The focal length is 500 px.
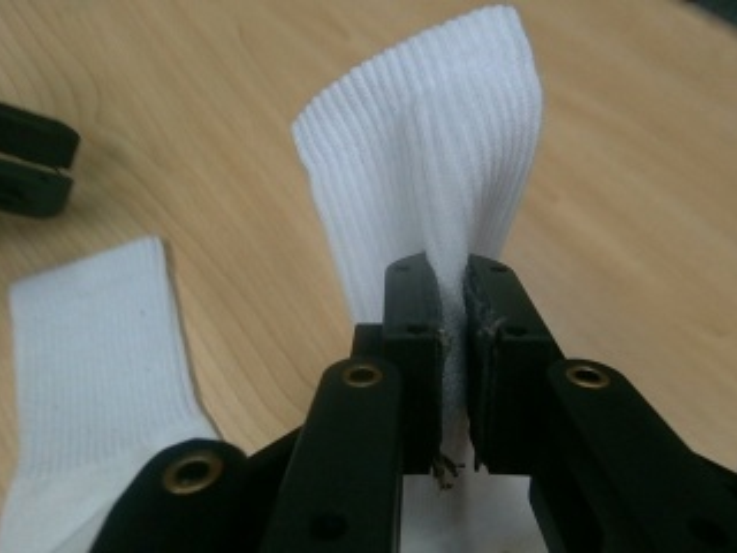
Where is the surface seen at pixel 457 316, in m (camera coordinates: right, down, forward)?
(0.018, 0.008, 0.100)

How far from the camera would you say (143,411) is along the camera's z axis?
0.698 ft

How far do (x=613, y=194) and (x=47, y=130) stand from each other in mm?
282

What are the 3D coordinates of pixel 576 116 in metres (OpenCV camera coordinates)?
(0.122, -0.093, 0.285)

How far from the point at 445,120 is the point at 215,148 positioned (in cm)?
21.6

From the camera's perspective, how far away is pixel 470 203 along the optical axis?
0.103 m

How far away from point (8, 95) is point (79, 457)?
9.50 inches

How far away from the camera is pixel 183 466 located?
5.8 centimetres

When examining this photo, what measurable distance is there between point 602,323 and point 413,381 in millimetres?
177

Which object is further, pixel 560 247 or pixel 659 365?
pixel 560 247

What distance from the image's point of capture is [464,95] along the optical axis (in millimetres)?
101

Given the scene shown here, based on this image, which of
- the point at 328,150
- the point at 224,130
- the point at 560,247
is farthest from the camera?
the point at 224,130

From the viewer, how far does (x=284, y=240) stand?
10.01 inches

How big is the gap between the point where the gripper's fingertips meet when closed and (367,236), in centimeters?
2.3

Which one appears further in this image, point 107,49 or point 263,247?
point 107,49

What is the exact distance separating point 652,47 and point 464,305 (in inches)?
12.13

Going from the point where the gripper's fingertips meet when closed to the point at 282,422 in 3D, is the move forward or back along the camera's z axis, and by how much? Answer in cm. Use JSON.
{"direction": "forward", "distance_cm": 9.9}

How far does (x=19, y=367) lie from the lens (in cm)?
22.8

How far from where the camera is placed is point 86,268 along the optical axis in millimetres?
250

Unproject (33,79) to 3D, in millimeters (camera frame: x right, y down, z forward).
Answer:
(-211, -125, 326)

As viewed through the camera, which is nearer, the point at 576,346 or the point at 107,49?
the point at 576,346

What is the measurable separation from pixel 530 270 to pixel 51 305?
227mm

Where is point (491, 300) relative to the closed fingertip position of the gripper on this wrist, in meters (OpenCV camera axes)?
(0.006, -0.002, -0.027)

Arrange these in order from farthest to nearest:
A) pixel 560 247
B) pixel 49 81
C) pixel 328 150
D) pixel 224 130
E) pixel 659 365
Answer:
pixel 49 81 > pixel 224 130 > pixel 560 247 > pixel 659 365 > pixel 328 150

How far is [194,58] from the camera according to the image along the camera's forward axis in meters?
0.325

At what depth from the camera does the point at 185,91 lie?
1.022 ft

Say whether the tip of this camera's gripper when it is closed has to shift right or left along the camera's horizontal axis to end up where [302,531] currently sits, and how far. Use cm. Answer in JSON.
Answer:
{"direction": "left", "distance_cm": 2.1}
